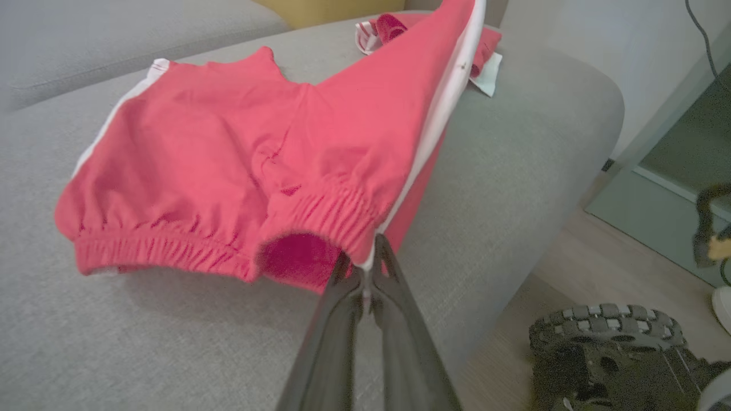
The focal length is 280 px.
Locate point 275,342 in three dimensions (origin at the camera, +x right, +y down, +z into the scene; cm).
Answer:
(-5.3, 7.3, 16.3)

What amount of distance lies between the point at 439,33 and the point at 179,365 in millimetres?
253

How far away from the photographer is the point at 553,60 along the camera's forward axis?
45.8 cm

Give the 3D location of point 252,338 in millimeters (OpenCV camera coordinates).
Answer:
(-66, 70, 161)

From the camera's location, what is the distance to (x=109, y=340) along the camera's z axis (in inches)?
5.79

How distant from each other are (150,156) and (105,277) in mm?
88

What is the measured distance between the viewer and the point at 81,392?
0.132 meters

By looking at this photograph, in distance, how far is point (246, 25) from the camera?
0.585 m

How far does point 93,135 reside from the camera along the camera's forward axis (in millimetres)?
244

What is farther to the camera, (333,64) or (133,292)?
(333,64)

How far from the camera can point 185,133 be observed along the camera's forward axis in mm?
219

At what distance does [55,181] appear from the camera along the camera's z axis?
0.206 m

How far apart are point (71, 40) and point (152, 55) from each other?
13.4cm

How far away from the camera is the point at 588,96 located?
394 mm

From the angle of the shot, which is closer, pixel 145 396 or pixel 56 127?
pixel 145 396

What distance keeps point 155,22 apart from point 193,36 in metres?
0.077

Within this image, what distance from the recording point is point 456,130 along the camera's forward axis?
29.8 cm

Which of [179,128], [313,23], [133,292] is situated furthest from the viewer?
[313,23]

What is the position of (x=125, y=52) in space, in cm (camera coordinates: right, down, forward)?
(-41.9, -29.0, 46.6)

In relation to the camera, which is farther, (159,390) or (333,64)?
(333,64)

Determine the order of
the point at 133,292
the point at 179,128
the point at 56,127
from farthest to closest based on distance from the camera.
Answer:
the point at 56,127
the point at 179,128
the point at 133,292

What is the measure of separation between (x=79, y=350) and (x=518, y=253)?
0.309 m

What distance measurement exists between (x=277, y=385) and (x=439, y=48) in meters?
0.220
